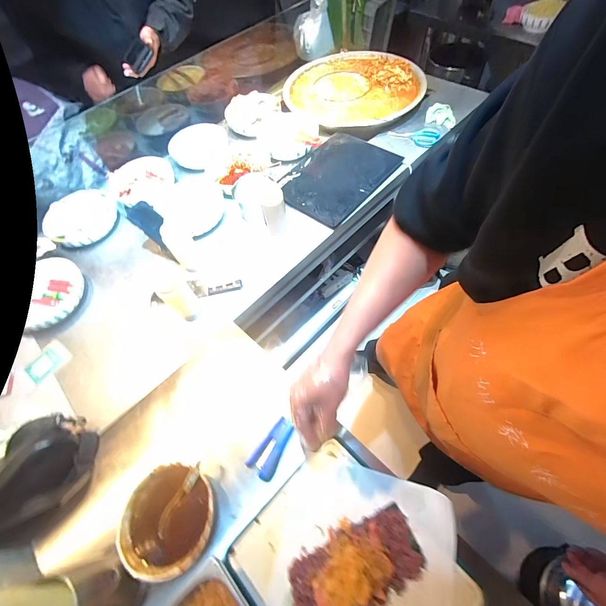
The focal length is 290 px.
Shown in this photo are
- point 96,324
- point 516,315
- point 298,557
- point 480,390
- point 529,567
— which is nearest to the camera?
point 516,315

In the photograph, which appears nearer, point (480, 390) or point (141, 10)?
point (480, 390)

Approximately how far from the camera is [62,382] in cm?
74.7

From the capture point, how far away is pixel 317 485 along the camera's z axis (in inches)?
22.45

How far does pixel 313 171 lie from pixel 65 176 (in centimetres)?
98.9

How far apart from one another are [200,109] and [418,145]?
3.083 feet

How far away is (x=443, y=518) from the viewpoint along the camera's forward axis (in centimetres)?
52.1

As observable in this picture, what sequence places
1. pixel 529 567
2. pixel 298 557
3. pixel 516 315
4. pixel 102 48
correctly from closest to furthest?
pixel 516 315 → pixel 298 557 → pixel 102 48 → pixel 529 567

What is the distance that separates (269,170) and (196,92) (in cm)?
58.3

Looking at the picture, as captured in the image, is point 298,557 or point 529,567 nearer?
point 298,557

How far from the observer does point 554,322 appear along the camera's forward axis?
220mm

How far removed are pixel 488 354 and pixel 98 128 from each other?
5.791ft

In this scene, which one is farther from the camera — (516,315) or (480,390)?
(480,390)

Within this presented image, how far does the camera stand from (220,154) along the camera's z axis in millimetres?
1139

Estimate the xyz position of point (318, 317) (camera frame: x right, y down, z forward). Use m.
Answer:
(0.075, 0.073, 1.431)

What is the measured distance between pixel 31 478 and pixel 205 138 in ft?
3.829

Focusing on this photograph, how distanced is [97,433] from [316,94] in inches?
56.60

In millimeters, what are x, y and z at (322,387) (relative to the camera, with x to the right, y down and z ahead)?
(28, 122, 420)

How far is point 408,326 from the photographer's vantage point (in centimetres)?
69.0

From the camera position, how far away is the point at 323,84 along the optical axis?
1294 mm

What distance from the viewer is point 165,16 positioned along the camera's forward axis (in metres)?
0.918

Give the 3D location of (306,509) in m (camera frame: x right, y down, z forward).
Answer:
(0.007, 0.395, 0.559)

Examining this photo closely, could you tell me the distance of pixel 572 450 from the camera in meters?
0.238
